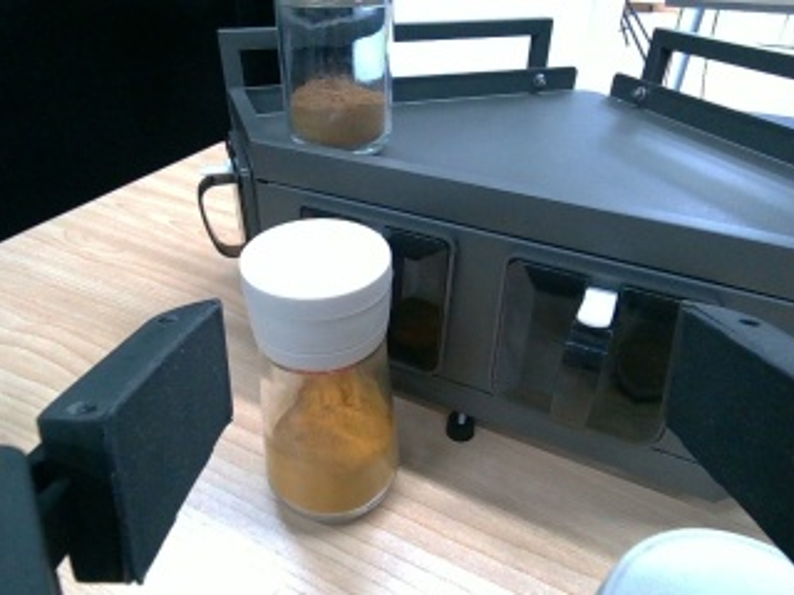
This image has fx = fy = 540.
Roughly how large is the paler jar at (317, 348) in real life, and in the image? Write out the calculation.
Actual span ~ 13.7 cm
Edge pixels: (314, 219), (323, 519)
Span in the image = sqrt((323 - 314)**2 + (519 - 219)**2) = 300 px
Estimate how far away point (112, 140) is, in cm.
129.2
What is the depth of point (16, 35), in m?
1.059
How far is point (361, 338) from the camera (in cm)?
20.2
